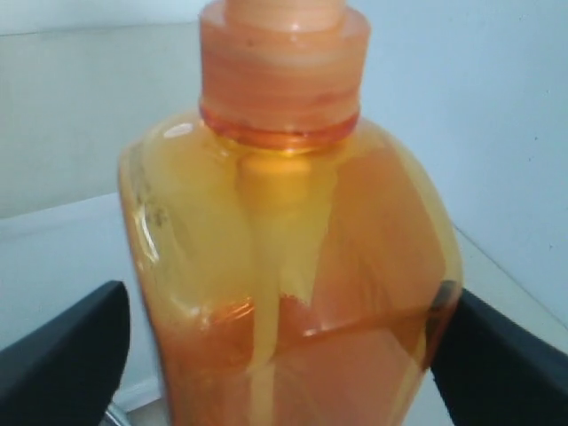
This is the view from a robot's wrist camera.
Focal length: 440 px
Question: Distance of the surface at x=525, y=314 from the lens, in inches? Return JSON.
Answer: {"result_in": 12.8}

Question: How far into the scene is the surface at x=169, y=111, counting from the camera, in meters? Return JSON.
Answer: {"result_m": 0.528}

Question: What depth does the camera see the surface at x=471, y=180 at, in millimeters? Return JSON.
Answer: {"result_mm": 370}

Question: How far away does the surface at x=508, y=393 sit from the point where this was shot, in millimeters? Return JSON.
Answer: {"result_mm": 69}

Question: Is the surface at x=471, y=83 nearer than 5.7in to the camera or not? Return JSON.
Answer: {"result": false}

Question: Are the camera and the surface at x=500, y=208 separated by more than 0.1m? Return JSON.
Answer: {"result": true}

